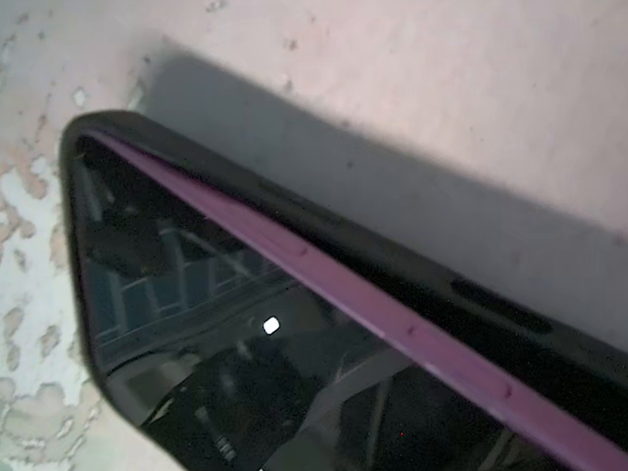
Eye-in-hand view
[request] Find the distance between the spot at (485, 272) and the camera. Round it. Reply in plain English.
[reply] The depth of the spot at (485, 272) is 10 cm.
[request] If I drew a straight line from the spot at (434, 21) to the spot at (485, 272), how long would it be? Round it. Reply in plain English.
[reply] A string stretched from the spot at (434, 21) to the spot at (485, 272) would measure 4 cm.
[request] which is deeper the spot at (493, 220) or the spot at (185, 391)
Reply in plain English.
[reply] For the spot at (493, 220) versus the spot at (185, 391), the deeper object is the spot at (185, 391).
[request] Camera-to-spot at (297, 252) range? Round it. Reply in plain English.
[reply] The estimated depth of the spot at (297, 252) from the camera is 10 cm.
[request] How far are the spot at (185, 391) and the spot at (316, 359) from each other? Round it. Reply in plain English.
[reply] Straight-line distance, the spot at (185, 391) to the spot at (316, 359): 4 cm.
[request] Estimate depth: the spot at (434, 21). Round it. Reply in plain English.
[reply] The image puts the spot at (434, 21) at a depth of 10 cm.
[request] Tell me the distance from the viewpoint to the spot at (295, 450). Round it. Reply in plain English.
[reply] In camera coordinates, the spot at (295, 450) has a depth of 11 cm.
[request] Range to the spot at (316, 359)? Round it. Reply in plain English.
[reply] The depth at the spot at (316, 359) is 10 cm.
